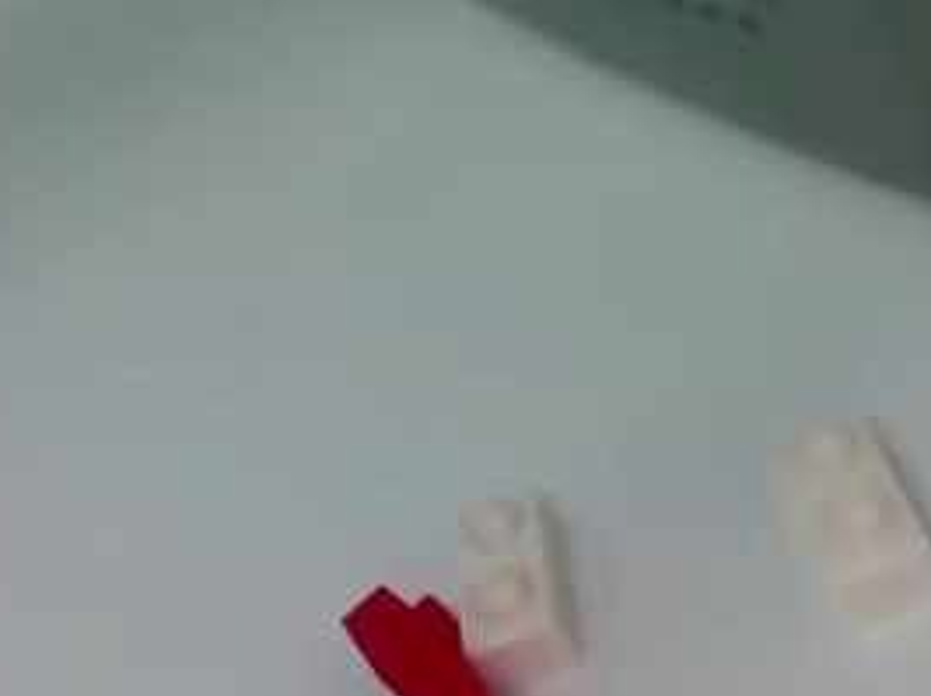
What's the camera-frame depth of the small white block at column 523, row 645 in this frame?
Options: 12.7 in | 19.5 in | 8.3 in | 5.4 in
12.7 in
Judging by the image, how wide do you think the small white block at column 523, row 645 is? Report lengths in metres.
0.015 m.
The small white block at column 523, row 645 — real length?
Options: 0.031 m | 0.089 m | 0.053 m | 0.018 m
0.031 m
